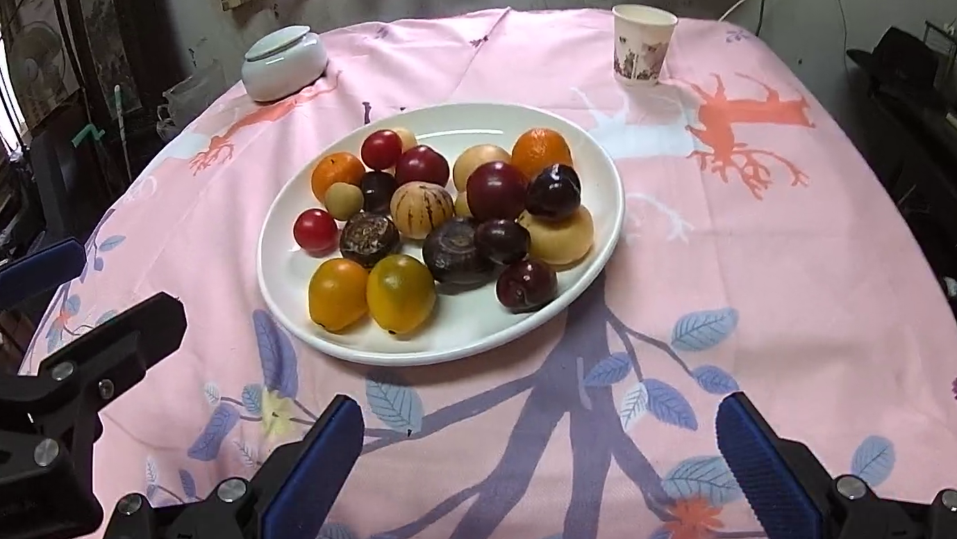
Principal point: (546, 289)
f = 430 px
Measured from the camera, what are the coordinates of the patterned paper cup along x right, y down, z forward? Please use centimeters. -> 10.4, -25.4, 38.3
